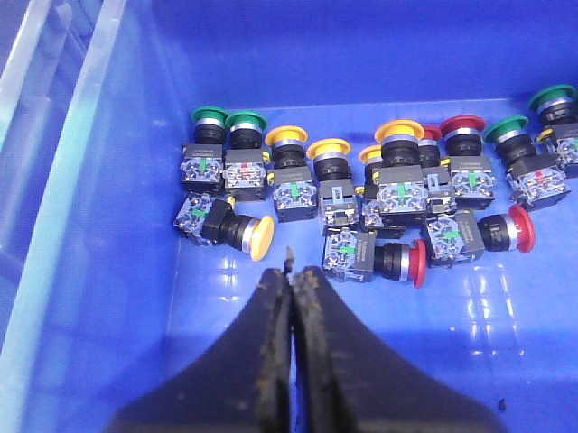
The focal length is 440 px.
<question>Depth reading at the point at 469,52 in cm? Digits only.</question>
<answer>37.4</answer>
<question>Depth reading at the point at 293,212 in cm? Digits only.</question>
<answer>36.6</answer>
<question>Depth reading at the point at 137,122 in cm? Digits only.</question>
<answer>30.1</answer>
<question>Depth reading at the point at 19,396 in cm? Digits only.</question>
<answer>18.2</answer>
